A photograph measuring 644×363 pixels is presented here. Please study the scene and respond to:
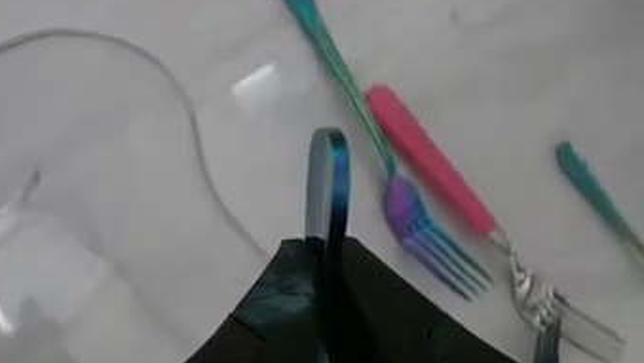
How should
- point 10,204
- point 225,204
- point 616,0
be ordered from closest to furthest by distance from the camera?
point 10,204 → point 225,204 → point 616,0

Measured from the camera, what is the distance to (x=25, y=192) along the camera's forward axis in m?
0.218

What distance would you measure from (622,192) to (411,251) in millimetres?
188

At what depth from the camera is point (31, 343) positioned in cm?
20.7

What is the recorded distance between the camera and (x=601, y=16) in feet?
1.505

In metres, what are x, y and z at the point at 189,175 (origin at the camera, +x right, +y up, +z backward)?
(-0.056, 0.002, -0.256)

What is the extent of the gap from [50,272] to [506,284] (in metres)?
0.234

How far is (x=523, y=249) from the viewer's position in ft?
1.168

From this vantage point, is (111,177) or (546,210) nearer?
(111,177)

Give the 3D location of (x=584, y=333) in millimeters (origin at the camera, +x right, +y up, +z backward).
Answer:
(147, -86, -366)

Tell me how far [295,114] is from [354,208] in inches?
2.07

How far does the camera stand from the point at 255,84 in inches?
11.21

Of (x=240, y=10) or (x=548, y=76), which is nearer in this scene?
(x=240, y=10)

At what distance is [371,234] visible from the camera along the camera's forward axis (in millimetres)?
301

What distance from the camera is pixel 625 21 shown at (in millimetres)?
475

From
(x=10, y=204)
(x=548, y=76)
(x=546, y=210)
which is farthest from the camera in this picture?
(x=548, y=76)

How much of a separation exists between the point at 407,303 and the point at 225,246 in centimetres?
18.5

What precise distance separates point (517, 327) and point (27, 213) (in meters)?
0.252

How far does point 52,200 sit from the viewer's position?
0.729 ft

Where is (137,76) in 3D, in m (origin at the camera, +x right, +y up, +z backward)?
(-0.078, 0.044, -0.253)

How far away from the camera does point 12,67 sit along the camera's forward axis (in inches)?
8.88

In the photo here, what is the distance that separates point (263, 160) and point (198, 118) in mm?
35

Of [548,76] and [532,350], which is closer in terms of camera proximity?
[532,350]
